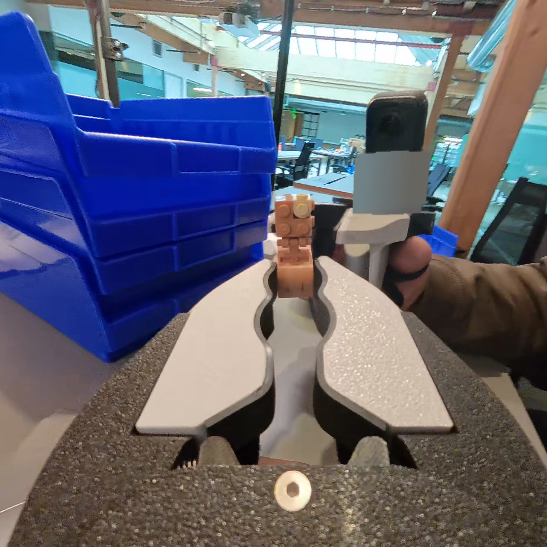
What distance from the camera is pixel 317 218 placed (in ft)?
0.64

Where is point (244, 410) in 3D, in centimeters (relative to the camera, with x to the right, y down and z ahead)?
(-0.6, 3.1, 6.7)

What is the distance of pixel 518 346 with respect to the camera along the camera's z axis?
316mm

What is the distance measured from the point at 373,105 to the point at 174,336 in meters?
0.23

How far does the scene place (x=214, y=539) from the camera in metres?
0.04

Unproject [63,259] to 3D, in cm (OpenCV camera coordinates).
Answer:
(-14.6, -0.9, 22.6)

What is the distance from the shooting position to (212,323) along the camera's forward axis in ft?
0.30

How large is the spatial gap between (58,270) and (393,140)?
27.3 cm

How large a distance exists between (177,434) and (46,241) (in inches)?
8.99

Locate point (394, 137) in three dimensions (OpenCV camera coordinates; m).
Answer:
(0.096, -0.106, 0.236)

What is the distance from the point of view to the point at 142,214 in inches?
8.92

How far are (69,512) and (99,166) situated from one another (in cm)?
18.8

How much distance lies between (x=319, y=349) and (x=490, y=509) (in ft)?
0.15

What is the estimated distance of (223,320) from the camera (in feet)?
0.30

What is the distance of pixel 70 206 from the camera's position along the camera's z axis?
0.20 meters

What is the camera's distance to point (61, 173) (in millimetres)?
195

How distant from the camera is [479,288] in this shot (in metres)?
0.31
